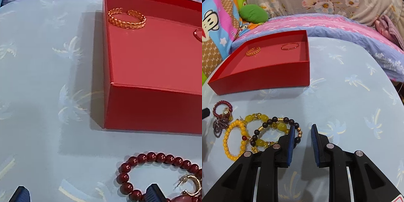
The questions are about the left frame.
What depth does the camera see the desk seen at (19, 133) at? (Unit: cm) Roughly is fine. Spell it out.
Answer:
sixteen centimetres
Depth reading at the spot at (197, 5)? (Unit: cm) Roughly is fine. Spell it out.
Answer:
thirty-one centimetres
Which is the far one, the spot at (127, 171) or the spot at (99, 68)?
Answer:
the spot at (99, 68)
Work out how far the spot at (1, 51) is from the camera's viewpoint. (Unit: cm) Roughly is fine. Spell it out.
Answer:
twenty-three centimetres
please estimate depth for the spot at (23, 39)
(Unit: cm) Roughly is fine. Spell it out.
Answer:
twenty-six centimetres
Give me the depth of the spot at (7, 74). (Unit: cm) Roughly is fine. Spell it out.
Answer:
twenty-one centimetres
Distance of the spot at (95, 185) from the lens? (Unit: cm) Roughly is fine. Spell it out.
Answer:
fourteen centimetres
